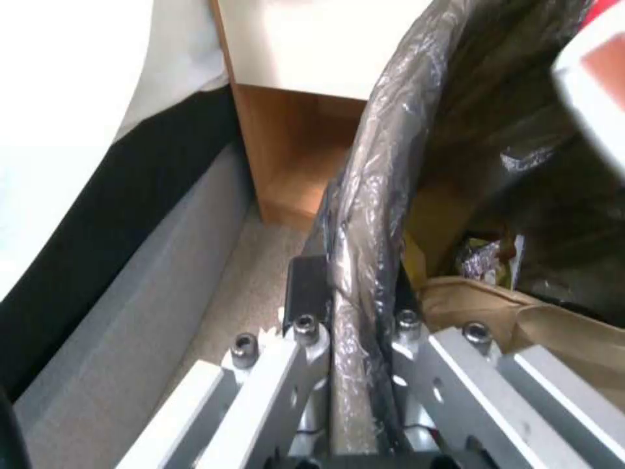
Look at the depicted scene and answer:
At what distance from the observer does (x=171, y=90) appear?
451 mm

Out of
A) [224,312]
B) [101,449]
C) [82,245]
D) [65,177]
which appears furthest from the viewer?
[224,312]

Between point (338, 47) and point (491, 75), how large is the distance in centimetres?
33.8

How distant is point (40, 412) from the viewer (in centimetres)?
40.6

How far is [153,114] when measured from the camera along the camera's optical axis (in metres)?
0.43

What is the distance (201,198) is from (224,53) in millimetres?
196

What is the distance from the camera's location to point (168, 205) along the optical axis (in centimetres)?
52.5

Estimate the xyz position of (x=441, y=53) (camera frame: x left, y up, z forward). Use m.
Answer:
(-0.049, 0.052, 0.118)

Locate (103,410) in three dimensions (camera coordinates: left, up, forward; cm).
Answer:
(31.7, -19.9, 48.3)

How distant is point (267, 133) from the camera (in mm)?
681

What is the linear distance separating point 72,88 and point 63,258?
0.544 ft

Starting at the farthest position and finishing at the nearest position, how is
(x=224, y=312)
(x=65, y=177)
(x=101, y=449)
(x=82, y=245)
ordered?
(x=224, y=312) → (x=101, y=449) → (x=82, y=245) → (x=65, y=177)

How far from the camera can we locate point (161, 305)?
21.64 inches

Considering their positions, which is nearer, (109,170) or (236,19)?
(109,170)

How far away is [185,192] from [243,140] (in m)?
0.15

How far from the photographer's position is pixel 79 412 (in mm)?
452

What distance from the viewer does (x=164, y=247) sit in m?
0.53

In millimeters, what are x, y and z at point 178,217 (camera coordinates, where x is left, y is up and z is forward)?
(229, 26, 552)

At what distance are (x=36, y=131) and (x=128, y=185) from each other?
0.15 metres

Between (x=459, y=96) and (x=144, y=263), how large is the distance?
488 mm

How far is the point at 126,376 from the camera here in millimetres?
509

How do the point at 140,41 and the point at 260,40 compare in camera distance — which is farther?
the point at 260,40

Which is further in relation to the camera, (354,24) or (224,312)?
(224,312)
